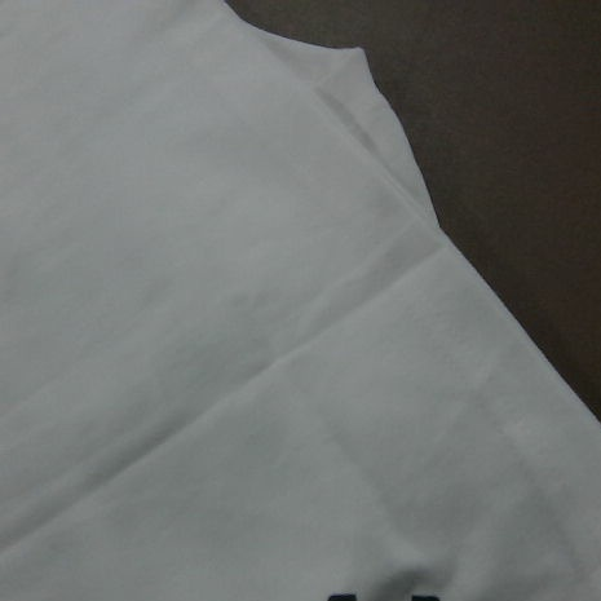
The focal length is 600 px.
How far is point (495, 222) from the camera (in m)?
0.18
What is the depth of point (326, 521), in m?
0.17
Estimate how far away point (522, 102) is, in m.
0.19
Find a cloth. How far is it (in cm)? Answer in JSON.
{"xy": [222, 388], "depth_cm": 19.0}
